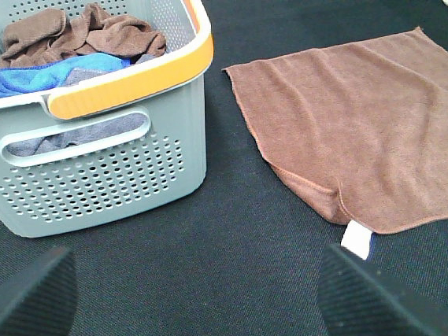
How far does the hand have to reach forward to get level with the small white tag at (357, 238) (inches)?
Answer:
Something like 9.6in.
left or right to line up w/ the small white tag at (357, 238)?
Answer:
Right, that's it.
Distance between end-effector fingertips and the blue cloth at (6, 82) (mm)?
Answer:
Something like 447mm.
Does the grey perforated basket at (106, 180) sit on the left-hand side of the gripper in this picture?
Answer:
yes
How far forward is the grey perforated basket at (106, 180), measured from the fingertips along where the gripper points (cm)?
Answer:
24.8cm along the approach axis.
